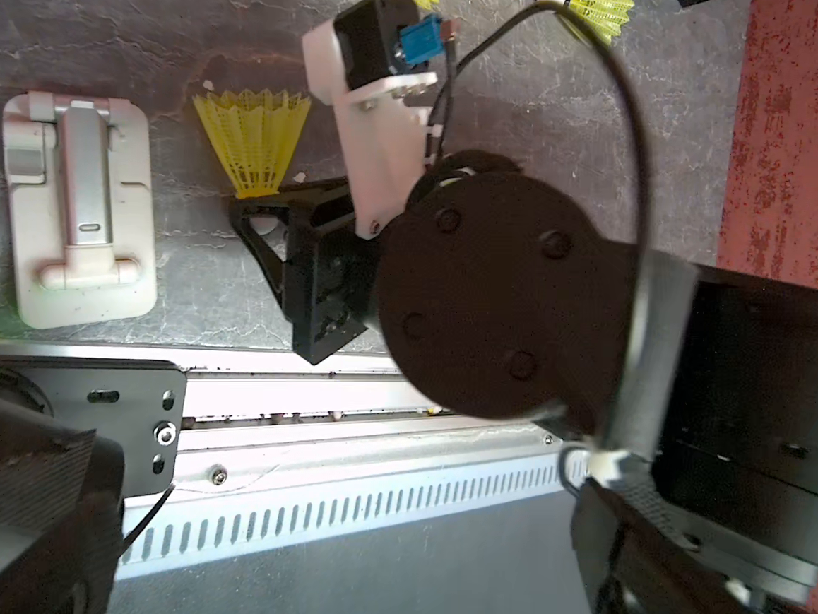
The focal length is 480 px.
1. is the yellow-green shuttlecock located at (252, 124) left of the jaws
Yes
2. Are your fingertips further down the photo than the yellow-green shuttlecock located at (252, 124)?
Yes
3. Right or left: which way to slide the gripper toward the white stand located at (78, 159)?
Left
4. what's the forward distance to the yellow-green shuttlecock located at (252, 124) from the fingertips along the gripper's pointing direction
21.0 centimeters
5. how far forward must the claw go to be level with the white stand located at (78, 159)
16.4 centimeters
